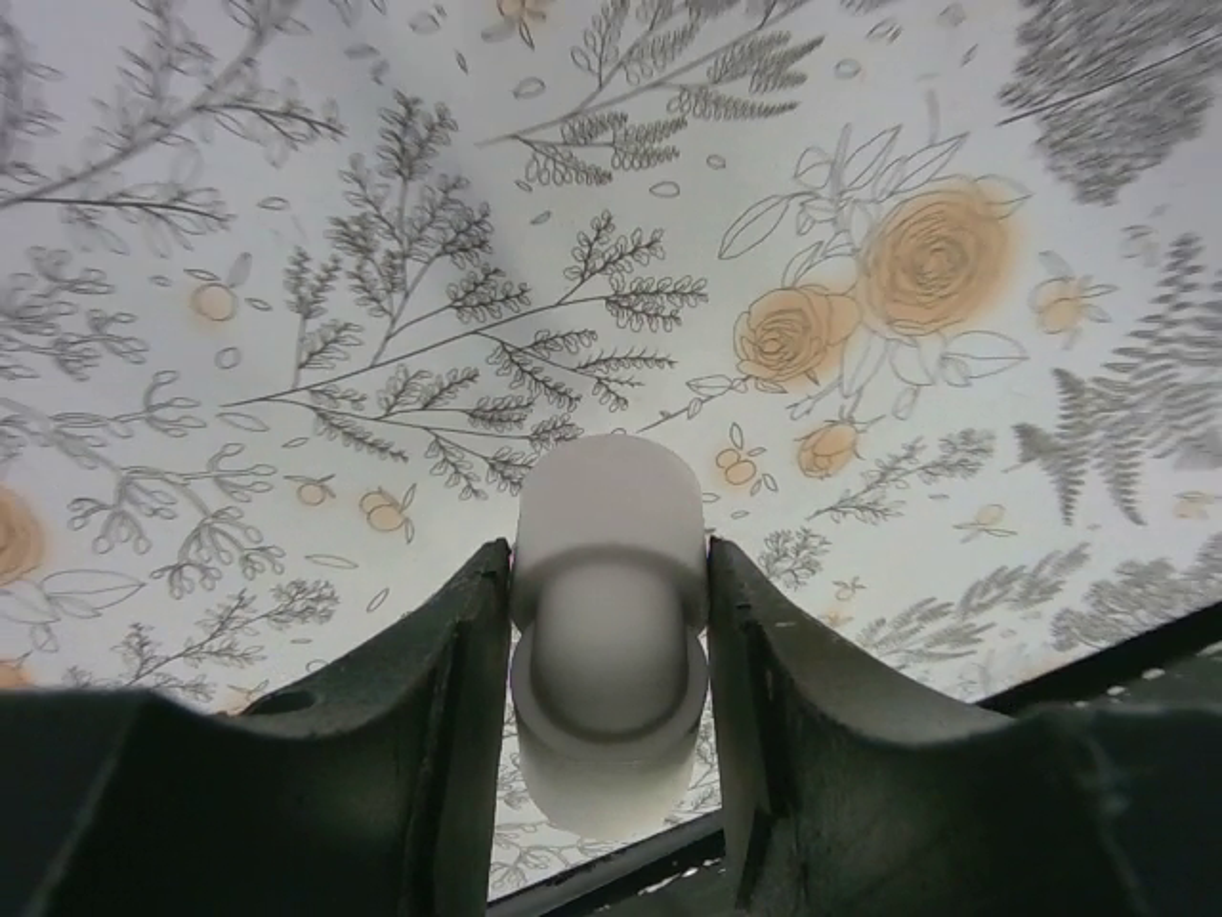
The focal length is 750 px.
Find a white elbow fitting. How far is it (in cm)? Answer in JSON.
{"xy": [608, 673], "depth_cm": 11.6}
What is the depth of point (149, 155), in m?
0.15
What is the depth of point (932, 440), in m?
0.22
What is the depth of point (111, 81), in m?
0.15
